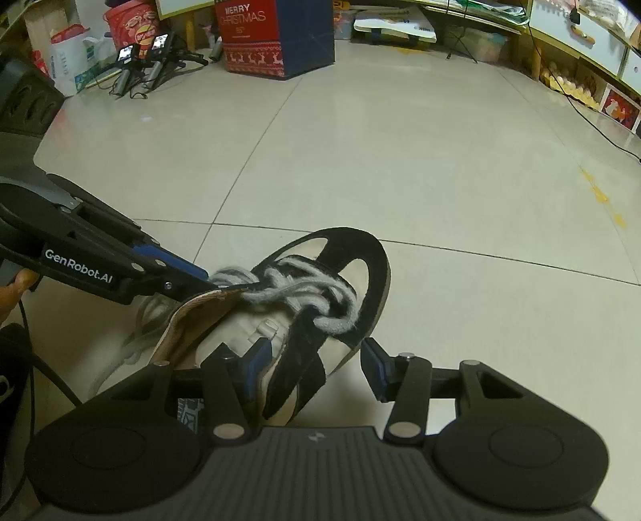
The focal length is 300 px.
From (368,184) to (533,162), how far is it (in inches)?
12.49

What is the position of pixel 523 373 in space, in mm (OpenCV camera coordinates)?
(179, 89, 202)

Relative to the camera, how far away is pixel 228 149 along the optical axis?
1.302 ft

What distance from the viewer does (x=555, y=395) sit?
0.185 meters

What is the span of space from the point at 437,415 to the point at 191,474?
188 mm

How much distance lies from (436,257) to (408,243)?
33 millimetres

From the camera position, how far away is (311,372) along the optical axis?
14.2cm

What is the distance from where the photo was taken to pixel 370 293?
0.201 metres

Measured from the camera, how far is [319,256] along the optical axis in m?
0.214

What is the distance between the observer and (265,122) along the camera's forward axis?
43.8cm

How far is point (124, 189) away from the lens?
1.195ft

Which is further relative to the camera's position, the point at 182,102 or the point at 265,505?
the point at 182,102

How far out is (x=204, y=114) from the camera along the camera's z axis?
48.3 centimetres

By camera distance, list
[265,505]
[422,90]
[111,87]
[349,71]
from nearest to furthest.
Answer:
[265,505]
[422,90]
[349,71]
[111,87]

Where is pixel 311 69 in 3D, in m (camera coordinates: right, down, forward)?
(-0.012, -0.480, 0.591)

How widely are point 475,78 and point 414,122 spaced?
1.486 feet

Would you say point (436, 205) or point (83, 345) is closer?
point (83, 345)

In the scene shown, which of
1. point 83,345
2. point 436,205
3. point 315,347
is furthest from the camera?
point 436,205

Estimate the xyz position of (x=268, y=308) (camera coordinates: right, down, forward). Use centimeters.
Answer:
(-2.8, 2.2, 16.7)

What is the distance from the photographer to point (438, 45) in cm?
78.0

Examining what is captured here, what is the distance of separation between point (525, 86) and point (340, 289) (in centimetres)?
101.9

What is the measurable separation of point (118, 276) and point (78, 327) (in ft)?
0.689

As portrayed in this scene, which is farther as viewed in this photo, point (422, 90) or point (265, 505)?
point (422, 90)
